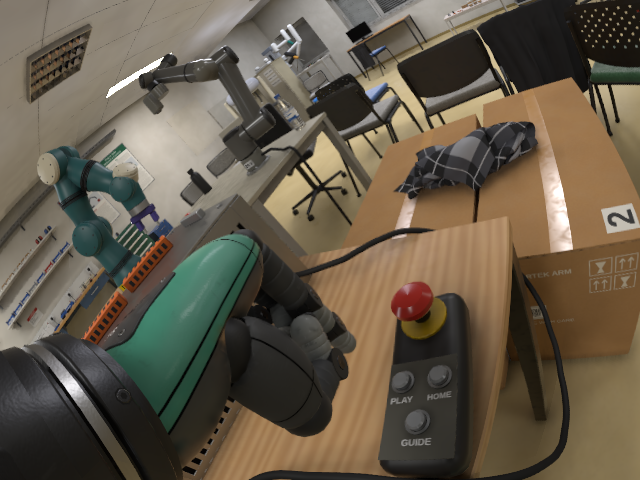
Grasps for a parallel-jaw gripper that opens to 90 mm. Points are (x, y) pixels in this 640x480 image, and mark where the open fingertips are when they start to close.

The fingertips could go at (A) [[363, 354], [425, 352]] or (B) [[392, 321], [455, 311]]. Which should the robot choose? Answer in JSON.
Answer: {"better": "B", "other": "misses"}

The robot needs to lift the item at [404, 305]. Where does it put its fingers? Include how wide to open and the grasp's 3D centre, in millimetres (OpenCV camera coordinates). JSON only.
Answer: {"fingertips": [[396, 337], [450, 296]], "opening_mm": 57, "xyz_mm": [87, 65, 252]}

